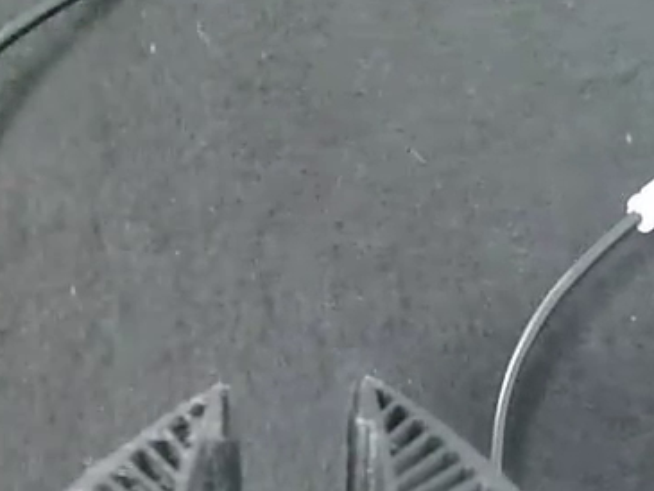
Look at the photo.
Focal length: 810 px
Query: How far away from the viewer does point (248, 217) sit in millimetres? Roughly is fine. Format: JSON
Result: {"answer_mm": 199}
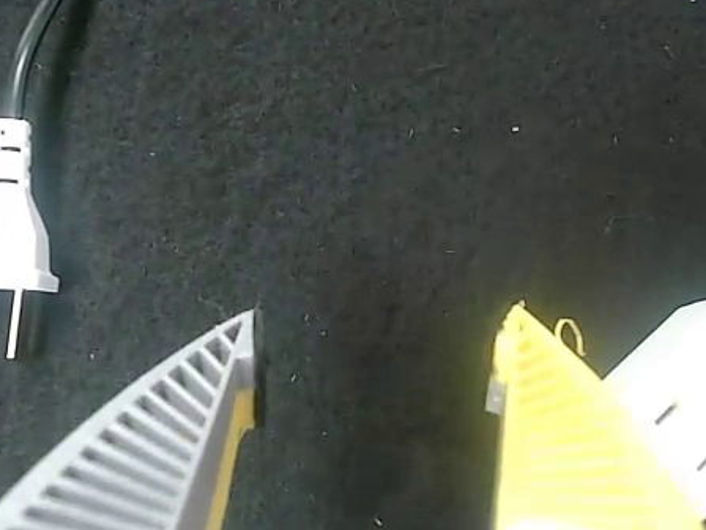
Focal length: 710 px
Query: How far away from the viewer does point (662, 152) sit in millimetres? Roughly is fine. Format: JSON
Result: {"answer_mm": 180}
